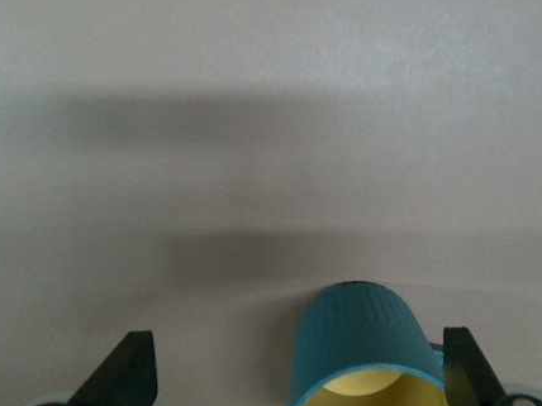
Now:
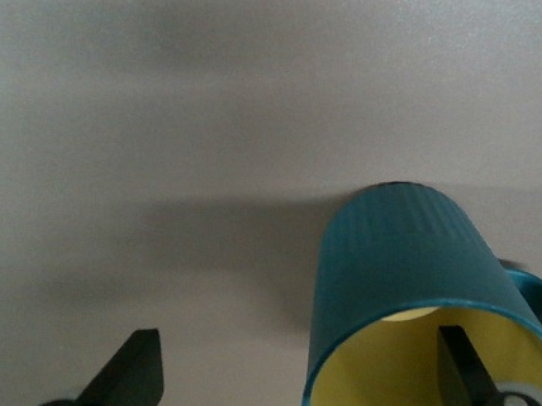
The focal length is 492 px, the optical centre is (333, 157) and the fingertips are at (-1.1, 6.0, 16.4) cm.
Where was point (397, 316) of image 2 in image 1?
[353, 380]
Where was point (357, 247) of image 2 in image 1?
[324, 325]
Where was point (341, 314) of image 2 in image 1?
[311, 373]
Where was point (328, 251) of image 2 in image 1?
[302, 330]
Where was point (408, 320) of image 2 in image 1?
[365, 393]
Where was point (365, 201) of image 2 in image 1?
[331, 294]
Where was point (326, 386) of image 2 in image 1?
out of view
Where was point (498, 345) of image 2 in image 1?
out of view
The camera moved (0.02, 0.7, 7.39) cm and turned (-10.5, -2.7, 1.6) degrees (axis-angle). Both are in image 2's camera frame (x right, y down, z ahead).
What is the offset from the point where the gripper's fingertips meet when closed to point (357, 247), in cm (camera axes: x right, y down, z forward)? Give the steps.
In image 1: (324, 325)
Lens distortion: small, but the shift is too small to rely on once the turn is undone
Estimated depth ≈ 17.7 cm
Right of the camera = (x − centre x) × depth ÷ focal length = (357 − 333) × 17.7 ÷ 492 = 0.9 cm
Down from the camera = (y − centre y) × depth ÷ focal length = (247 − 157) × 17.7 ÷ 492 = 3.2 cm
Offset = (right, down, depth) − fingertips = (0.9, 3.2, 17.7) − (-1.1, 6.0, 16.4) = (2.0, -2.8, 1.3) cm
Between the fingers? no
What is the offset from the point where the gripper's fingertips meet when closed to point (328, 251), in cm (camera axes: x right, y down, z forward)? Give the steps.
In image 1: (302, 330)
Lens distortion: small, but the shift is too small to rely on once the turn is undone
Estimated depth ≈ 19.6 cm
Right of the camera = (x − centre x) × depth ÷ focal length = (328 − 333) × 19.6 ÷ 492 = -0.2 cm
Down from the camera = (y − centre y) × depth ÷ focal length = (251 − 157) × 19.6 ÷ 492 = 3.7 cm
Offset = (right, down, depth) − fingertips = (-0.2, 3.7, 19.6) − (-1.1, 6.0, 16.4) = (0.9, -2.3, 3.2) cm
Between the fingers? no
